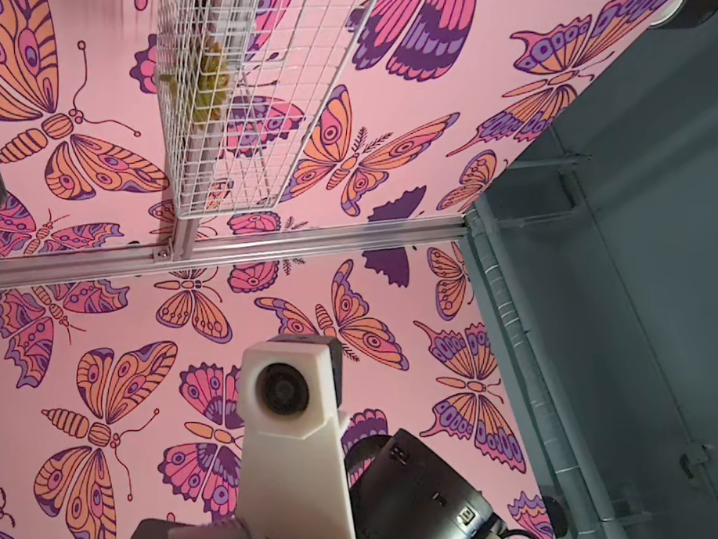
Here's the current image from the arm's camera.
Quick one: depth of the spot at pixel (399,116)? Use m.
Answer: 0.731 m
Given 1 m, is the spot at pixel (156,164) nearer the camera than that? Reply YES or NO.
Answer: YES
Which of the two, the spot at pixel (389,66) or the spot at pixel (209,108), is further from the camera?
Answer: the spot at pixel (389,66)
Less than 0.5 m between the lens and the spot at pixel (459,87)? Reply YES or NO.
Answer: NO
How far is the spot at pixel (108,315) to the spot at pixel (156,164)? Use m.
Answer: 0.262 m
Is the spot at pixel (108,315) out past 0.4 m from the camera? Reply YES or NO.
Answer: YES
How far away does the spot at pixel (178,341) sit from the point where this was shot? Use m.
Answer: 0.785 m
